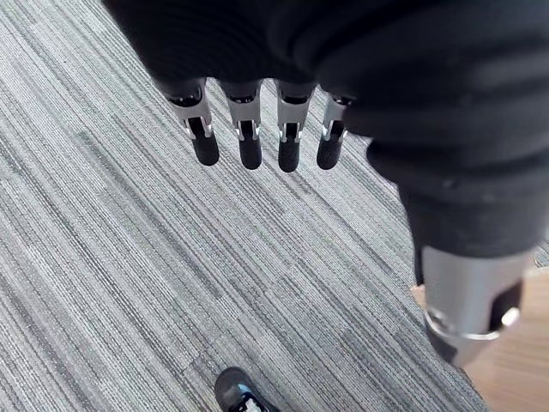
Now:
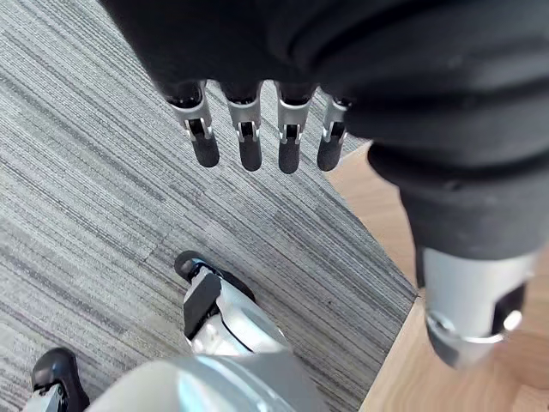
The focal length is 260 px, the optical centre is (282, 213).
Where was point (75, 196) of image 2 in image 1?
[131, 279]
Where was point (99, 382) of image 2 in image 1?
out of view
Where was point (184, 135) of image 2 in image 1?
[254, 225]
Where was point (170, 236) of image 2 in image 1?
[216, 343]
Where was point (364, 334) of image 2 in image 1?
out of view
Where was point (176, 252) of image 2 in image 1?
[219, 367]
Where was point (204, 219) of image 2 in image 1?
[259, 327]
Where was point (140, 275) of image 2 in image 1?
[172, 391]
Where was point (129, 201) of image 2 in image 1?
[184, 293]
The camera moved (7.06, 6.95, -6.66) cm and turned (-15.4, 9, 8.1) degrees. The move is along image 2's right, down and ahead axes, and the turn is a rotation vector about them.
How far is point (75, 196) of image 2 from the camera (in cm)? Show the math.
Match in image 1: (131, 279)
Lens distortion: small
Without the rotation = (131, 279) rotated by (15.4, -9, -8.1) degrees = (86, 236)
Parallax in y = 236 - 196 = 40 px
Pixels from centre = 236 - 213 = 23 px
Depth = (focal length * move down - pixels from centre * move ahead) / parallax = (260 * 6.95 - 23 * (-6.66)) / 40 = (1807 - (-153.18)) / 40 = 1960.18 / 40 = 49.0 cm
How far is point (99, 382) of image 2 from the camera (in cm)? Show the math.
Match in image 1: out of view, so can't triangulate
Depth by eye: about 46.6 cm
